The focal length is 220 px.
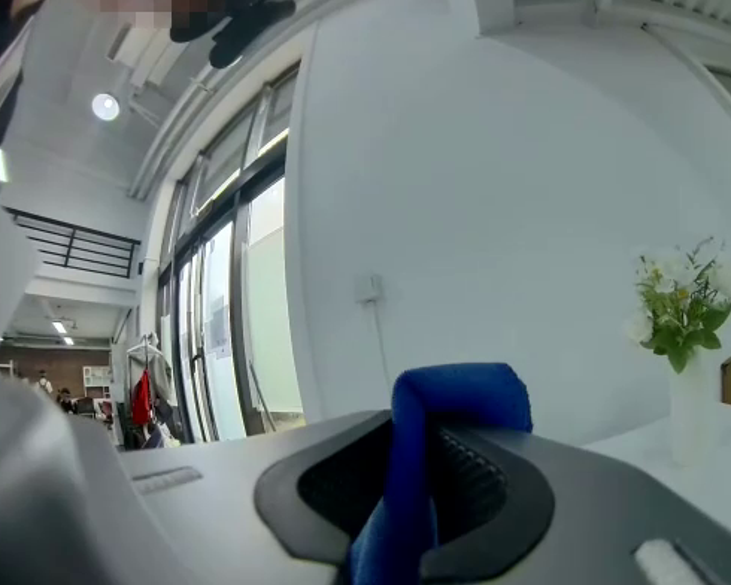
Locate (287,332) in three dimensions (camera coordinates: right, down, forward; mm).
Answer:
(-492, 242, 1404)

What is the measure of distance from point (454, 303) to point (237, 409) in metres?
1.831

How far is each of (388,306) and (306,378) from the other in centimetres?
41.8

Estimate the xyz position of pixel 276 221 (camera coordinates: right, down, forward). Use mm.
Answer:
(-655, -513, 1619)

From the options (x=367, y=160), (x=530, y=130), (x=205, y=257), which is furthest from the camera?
(x=205, y=257)

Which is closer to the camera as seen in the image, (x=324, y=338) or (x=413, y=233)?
(x=413, y=233)

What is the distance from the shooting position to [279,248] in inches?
60.53

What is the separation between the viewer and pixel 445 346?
1.954ft

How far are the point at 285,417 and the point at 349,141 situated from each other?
5.276 feet

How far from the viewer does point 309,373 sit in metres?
0.819

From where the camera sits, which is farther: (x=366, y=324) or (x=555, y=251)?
(x=366, y=324)

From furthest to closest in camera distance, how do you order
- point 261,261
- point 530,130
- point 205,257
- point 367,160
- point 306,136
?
point 205,257 > point 261,261 > point 306,136 > point 367,160 > point 530,130

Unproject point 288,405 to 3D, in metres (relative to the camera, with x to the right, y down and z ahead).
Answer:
(-0.508, 0.705, 1.352)

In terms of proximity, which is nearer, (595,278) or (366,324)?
(595,278)

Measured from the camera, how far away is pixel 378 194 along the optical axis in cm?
78.4

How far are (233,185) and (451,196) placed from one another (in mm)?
2030

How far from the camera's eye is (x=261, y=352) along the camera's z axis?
1.520 m

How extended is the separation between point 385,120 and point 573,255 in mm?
876

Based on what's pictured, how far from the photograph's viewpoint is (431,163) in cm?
69.1

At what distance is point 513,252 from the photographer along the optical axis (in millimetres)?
526

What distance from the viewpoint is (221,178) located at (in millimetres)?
2657

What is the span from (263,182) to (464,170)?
5.585 feet

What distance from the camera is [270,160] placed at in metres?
1.623
